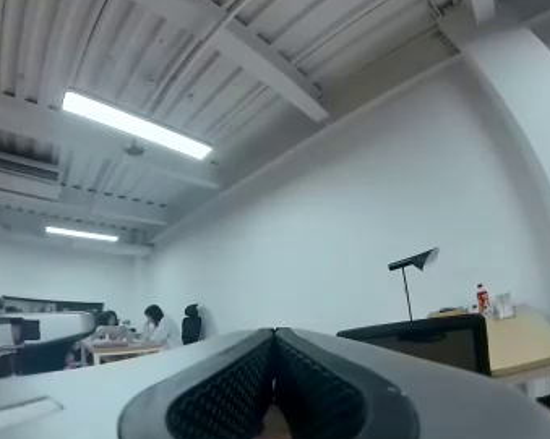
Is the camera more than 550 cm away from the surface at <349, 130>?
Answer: no
